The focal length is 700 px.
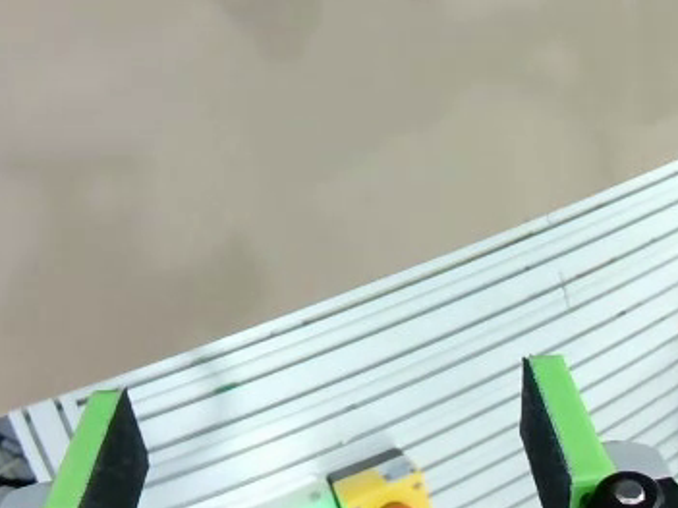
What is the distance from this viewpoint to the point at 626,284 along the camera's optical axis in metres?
0.71

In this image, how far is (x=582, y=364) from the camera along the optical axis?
70.8 cm

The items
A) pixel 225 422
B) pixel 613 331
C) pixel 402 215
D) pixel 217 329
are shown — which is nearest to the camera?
pixel 217 329

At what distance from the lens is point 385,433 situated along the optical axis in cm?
64.7

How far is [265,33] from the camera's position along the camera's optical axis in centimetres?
43.5

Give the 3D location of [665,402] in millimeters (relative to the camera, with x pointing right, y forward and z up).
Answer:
(382, 754, -180)

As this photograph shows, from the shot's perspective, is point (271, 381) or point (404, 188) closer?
point (404, 188)

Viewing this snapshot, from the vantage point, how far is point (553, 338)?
0.69 metres

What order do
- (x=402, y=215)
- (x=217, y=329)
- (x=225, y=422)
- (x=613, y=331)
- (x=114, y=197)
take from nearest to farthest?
(x=114, y=197), (x=217, y=329), (x=402, y=215), (x=225, y=422), (x=613, y=331)

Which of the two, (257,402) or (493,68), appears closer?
(493,68)

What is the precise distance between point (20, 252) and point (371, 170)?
235mm

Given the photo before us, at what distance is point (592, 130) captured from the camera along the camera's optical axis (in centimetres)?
51.9

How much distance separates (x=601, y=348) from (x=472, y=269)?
0.19 metres

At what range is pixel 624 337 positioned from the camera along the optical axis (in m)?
0.72

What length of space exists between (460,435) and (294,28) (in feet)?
1.40

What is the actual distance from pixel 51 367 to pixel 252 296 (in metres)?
0.14

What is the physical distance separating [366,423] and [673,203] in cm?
41.4

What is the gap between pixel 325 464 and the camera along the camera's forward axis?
2.077 ft

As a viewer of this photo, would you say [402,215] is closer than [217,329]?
No

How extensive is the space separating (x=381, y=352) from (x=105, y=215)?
0.31m

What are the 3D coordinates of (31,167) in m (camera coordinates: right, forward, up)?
(-0.189, 0.401, 0.051)

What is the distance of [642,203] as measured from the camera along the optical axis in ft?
2.33

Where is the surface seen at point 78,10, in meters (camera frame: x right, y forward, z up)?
(-0.163, 0.398, 0.149)
